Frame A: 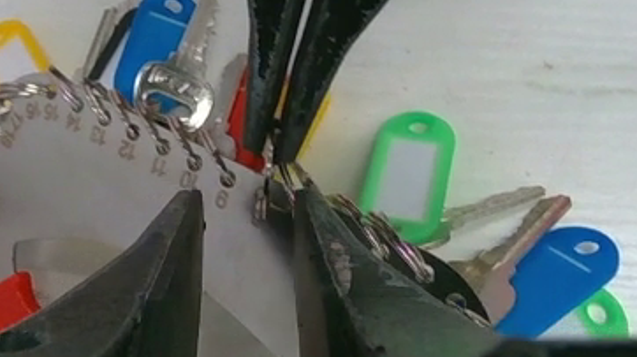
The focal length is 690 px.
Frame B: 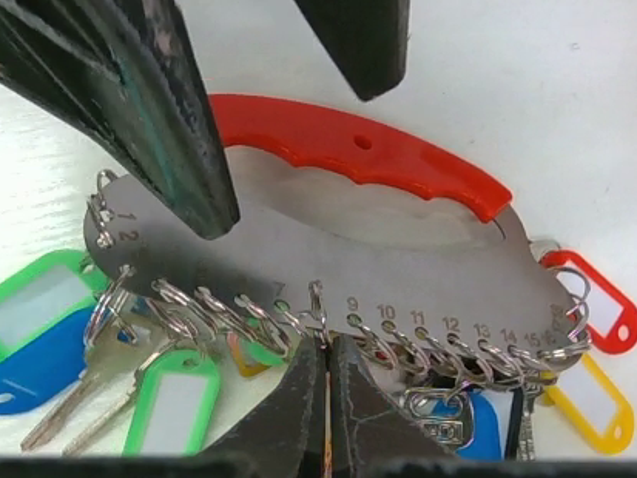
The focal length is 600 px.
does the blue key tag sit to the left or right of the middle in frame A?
right
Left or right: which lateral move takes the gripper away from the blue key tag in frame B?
right
